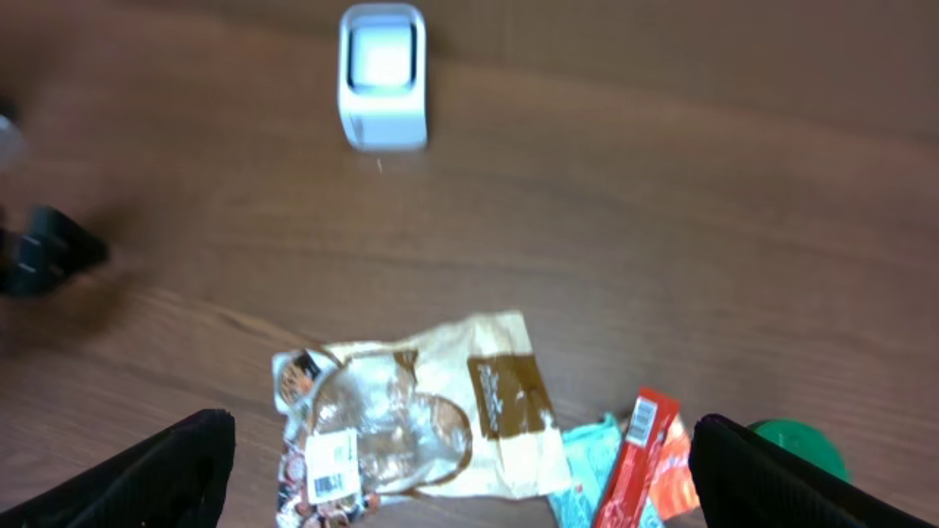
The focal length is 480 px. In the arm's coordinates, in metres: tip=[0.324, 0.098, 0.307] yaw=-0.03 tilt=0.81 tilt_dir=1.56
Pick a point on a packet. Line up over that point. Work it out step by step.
Packet: at (418, 412)
Going straight down, the gripper lands at: (473, 449)
Offset right in the image: about -0.045 m
Offset up in the image: about 0.028 m
Image right, in the arm's axes = (cos(yaw), sin(yaw)) = (cos(-0.03), sin(-0.03)) = (1.000, -0.030)
Image up, in the arm's axes = (-sin(yaw), cos(yaw)) = (0.030, 1.000)
Move = offset right * image right + offset up * image up = -0.045 * (1.000, -0.030) + 0.028 * (0.030, 1.000) = (-0.044, 0.029) m
New position = tip + move = (0.324, 0.098) + (-0.044, 0.029) = (0.280, 0.127) m
Distance to move = sqrt((-0.044)^2 + 0.029^2) = 0.053 m
Lined up already (within 0.02 m)? 0.053 >= 0.02, so no
